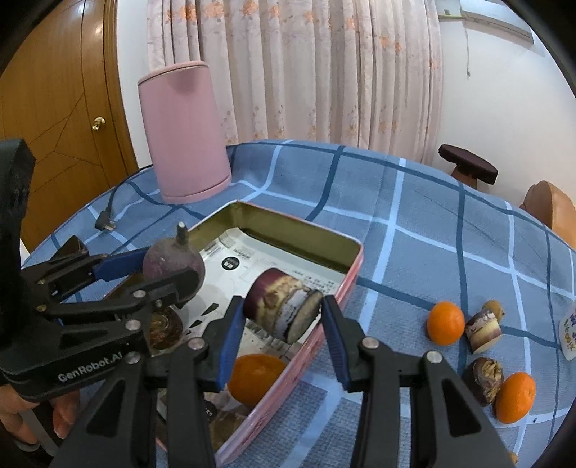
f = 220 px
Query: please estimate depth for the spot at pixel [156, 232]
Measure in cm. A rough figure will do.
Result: 28 centimeters from the camera.
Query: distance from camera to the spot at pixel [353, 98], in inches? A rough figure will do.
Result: It's about 41 inches away.
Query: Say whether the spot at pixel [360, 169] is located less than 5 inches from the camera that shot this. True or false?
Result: false
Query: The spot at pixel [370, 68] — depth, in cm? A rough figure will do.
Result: Roughly 98 centimeters from the viewpoint.
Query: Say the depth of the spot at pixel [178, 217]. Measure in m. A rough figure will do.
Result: I'd say 0.30 meters.
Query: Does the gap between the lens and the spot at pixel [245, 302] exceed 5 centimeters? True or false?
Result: true
